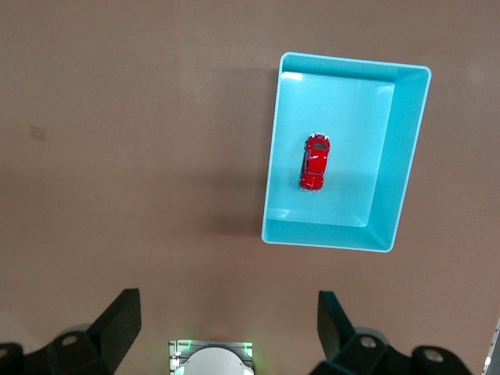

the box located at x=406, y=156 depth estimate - 51.3 cm
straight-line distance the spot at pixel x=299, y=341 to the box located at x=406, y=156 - 48.2 cm
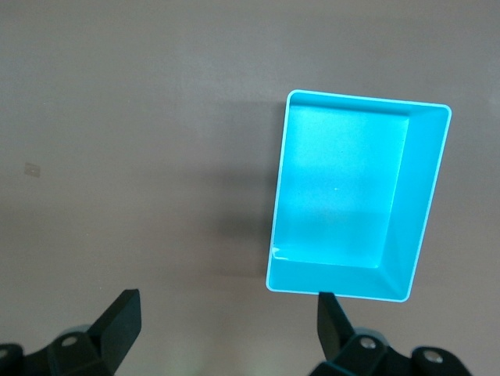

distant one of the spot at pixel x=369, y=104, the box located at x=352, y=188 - the box located at x=352, y=188
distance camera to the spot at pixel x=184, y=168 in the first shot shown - 60.8 cm
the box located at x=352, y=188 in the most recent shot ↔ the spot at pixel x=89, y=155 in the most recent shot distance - 49.1 cm
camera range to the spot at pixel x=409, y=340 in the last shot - 62.8 cm
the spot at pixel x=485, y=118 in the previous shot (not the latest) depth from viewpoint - 58.7 cm
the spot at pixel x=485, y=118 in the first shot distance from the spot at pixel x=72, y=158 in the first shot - 82.3 cm
